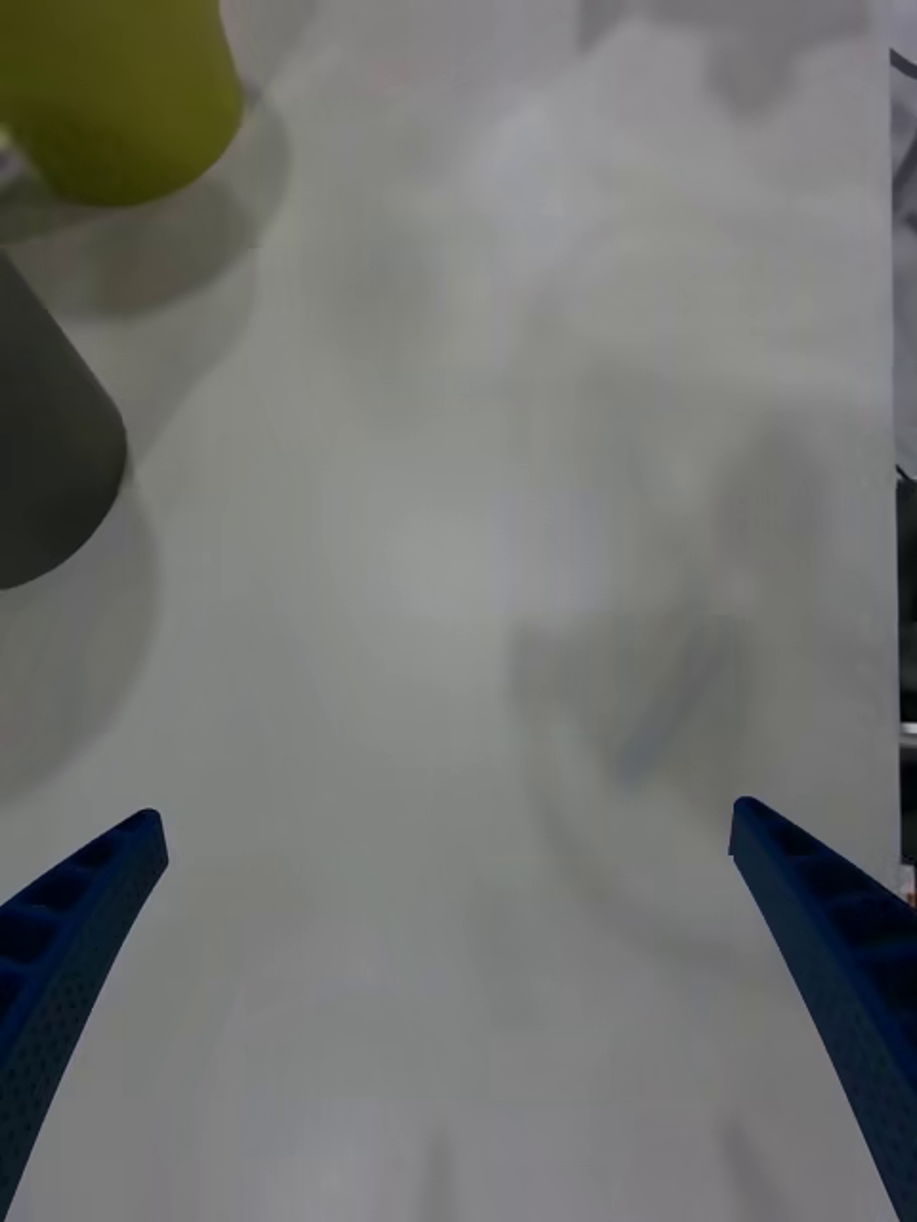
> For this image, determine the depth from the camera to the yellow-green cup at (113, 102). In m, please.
0.450
